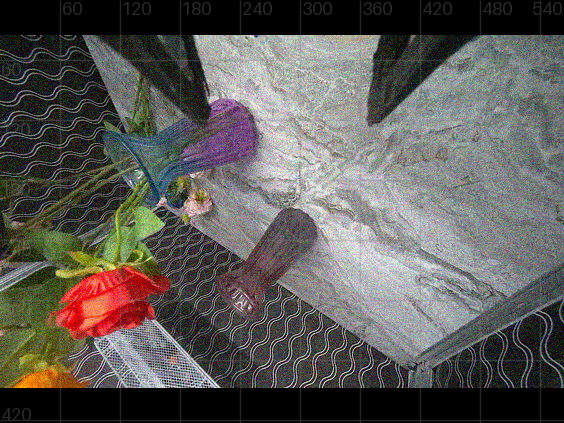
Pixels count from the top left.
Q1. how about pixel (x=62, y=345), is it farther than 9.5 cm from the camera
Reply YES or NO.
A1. YES

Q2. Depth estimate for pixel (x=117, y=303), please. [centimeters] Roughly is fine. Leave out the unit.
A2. 17

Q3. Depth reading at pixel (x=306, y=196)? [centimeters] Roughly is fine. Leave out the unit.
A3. 41

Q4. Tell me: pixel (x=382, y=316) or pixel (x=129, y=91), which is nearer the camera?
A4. pixel (x=382, y=316)

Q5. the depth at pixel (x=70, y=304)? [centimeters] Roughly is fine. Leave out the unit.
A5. 17

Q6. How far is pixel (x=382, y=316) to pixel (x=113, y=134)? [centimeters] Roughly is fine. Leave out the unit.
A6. 60

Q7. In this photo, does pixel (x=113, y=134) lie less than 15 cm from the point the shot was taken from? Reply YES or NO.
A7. NO

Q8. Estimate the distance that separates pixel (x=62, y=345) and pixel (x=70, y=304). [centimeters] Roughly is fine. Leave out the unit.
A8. 11

